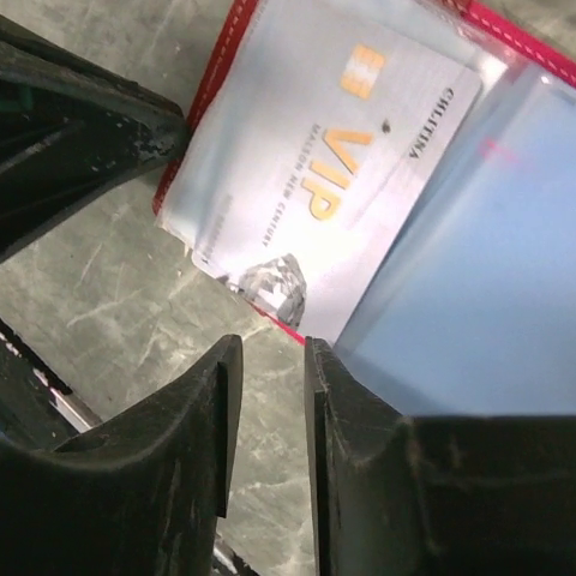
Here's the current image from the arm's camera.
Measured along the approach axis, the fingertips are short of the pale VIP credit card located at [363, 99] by 39 millimetres.
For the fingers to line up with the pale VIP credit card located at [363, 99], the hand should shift 23 millimetres right.
